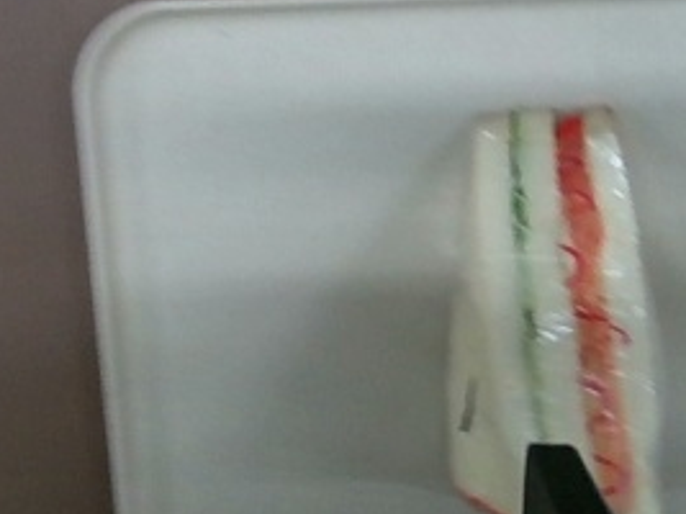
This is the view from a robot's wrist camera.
### Estimate how far from the lens the spot at (486, 26) is.
Approximately 13.5 inches.

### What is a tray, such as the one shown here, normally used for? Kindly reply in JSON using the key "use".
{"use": "holding and carrying items"}

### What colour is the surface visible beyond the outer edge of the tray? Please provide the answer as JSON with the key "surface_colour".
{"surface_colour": "brown"}

### How far off is the spot at (96, 368) from whoever took this picture?
That's 15.4 inches.

### For this image, determine the depth of the tray at (283, 276).
14.7 inches, roughly.

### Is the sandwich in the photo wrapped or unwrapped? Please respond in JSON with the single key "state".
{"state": "wrapped"}

### Does the gap between the lens and the spot at (26, 212) exceed 9 inches? Return a boolean.
true

